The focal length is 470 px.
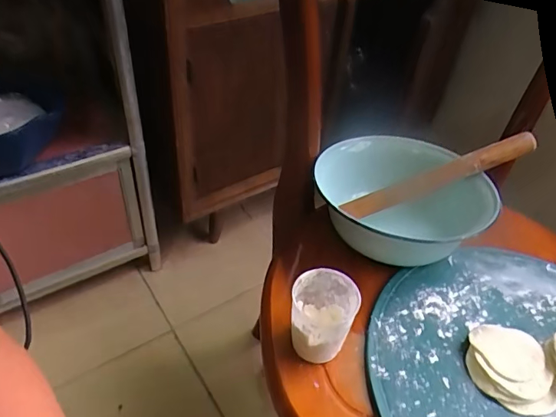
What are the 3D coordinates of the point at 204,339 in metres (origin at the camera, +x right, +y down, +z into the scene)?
(-0.148, 0.263, 0.937)

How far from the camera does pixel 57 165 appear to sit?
0.75 metres

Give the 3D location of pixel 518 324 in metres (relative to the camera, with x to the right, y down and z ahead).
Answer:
(0.262, 0.126, 0.507)

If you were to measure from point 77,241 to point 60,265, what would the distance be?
54 millimetres

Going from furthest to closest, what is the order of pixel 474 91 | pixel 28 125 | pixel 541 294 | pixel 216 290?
pixel 474 91
pixel 216 290
pixel 28 125
pixel 541 294

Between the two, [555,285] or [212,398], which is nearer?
[555,285]

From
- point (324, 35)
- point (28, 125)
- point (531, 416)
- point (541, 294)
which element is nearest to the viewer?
point (531, 416)

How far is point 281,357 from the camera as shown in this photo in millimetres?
465

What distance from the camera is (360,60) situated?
1.19m

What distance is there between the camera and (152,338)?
91.9 cm

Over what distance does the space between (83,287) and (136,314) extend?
127mm

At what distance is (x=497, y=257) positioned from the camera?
1.892ft

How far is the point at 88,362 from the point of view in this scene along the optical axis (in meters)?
0.85

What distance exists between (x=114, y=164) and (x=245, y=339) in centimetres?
42.6

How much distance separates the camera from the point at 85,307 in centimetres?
90.0

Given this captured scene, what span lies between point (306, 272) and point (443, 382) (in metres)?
0.17

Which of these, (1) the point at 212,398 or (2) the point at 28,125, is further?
(1) the point at 212,398

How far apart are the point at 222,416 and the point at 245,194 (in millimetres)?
444

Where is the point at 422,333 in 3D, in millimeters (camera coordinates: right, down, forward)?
(151, 130, 487)

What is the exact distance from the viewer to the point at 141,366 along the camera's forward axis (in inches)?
34.74

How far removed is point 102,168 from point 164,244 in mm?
331

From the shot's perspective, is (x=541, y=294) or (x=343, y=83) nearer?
(x=541, y=294)

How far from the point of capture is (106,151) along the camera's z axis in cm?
78.3
